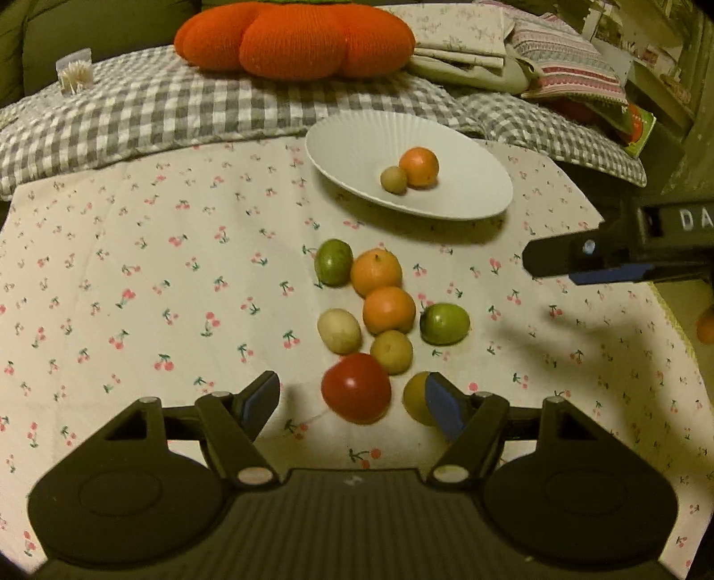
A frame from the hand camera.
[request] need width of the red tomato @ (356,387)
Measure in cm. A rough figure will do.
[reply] around 3 centimeters
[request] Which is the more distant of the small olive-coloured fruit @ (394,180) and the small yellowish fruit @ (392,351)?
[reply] the small olive-coloured fruit
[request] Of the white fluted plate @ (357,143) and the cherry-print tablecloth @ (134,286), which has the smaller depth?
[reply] the cherry-print tablecloth
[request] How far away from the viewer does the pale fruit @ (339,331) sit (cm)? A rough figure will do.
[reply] around 19 centimeters
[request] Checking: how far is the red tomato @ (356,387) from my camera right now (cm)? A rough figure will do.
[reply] around 16 centimeters
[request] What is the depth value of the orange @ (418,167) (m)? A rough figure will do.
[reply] around 0.30 meters
